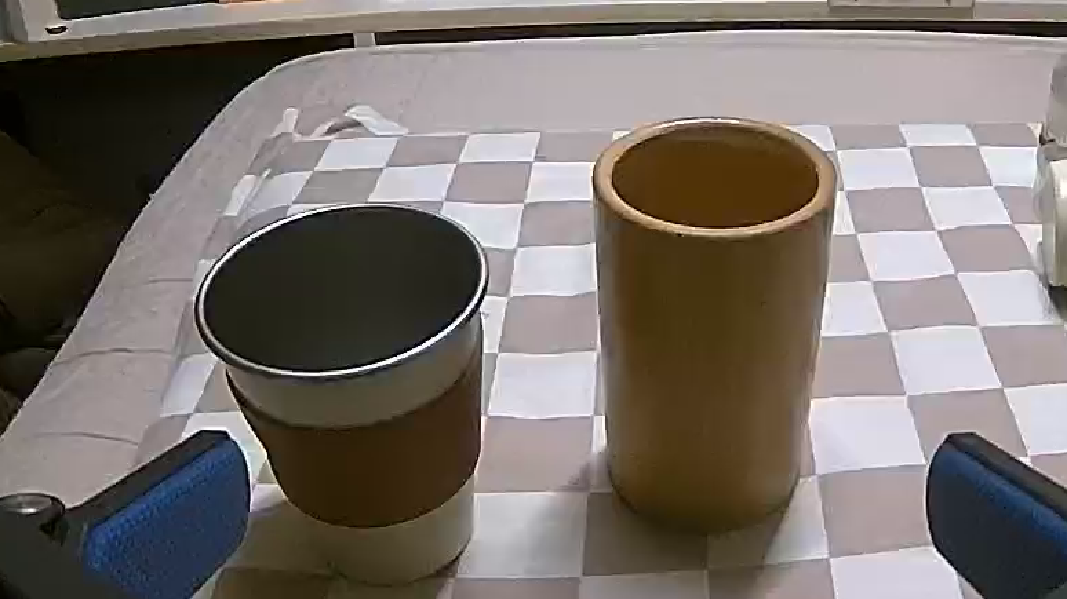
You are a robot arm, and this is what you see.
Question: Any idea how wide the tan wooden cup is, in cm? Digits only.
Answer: 6.7

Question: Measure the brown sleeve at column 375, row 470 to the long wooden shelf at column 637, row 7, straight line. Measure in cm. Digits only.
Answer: 63.9

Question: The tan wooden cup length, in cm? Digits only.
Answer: 13.6

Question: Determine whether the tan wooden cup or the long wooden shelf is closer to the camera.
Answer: tan wooden cup

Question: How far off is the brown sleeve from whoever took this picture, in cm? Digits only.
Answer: 28.1

